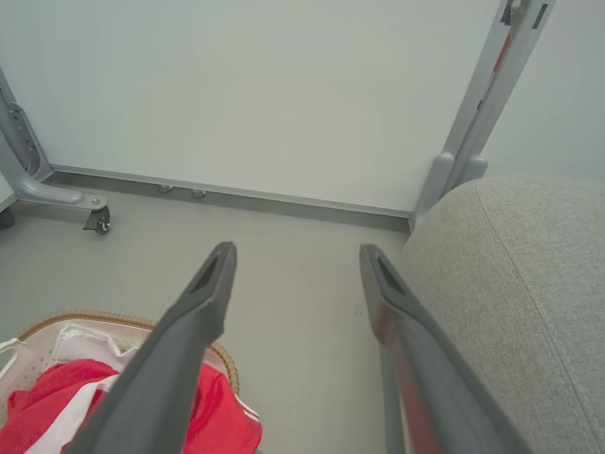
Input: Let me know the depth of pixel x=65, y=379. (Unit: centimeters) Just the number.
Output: 35.3
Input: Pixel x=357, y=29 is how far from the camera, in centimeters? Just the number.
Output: 51.6
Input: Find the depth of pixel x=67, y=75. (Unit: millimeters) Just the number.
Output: 606
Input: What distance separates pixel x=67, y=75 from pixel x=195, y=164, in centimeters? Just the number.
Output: 31.4
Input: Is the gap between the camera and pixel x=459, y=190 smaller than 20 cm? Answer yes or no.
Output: no
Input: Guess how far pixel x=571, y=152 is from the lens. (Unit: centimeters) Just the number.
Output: 61.4
